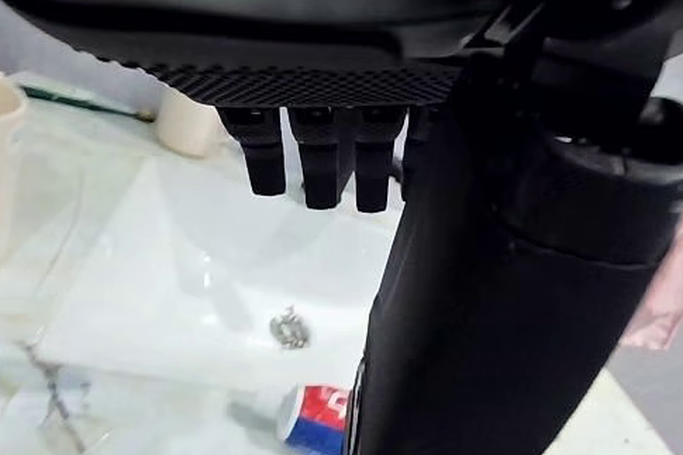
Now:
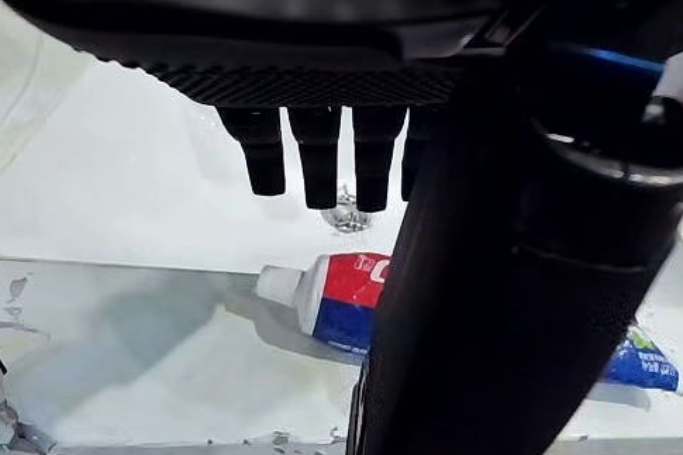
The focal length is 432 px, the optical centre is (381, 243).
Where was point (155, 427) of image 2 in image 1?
out of view
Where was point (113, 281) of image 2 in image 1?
[150, 389]
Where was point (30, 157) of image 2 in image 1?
[84, 282]
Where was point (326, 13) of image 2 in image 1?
on the gripper
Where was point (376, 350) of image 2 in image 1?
on the gripper
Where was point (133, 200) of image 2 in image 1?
[159, 325]
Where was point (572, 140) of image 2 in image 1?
on the gripper
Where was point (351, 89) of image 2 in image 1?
on the gripper
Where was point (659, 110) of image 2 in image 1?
on the gripper
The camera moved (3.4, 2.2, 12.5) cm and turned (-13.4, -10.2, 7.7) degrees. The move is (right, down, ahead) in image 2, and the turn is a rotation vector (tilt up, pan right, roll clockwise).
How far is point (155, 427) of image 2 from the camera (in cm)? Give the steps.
In image 1: out of view, so can't triangulate
Estimated depth ≈ 15.7 cm
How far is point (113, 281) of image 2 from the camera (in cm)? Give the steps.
In image 1: (150, 389)
Lens distortion: small
Corrected for the turn = (150, 389) rotated by (13.4, 10.2, -7.7) degrees = (263, 298)
Parallax in x = 263 - 113 = 150 px
Pixels from centre = 263 - 381 = -118 px
Depth = (focal length × move right - pixels from centre × move ahead) / parallax = (432 × 3.4 - (-118) × 12.5) / 150 = (1468.8 - (-1475)) / 150 = 2943.8 / 150 = 19.6 cm
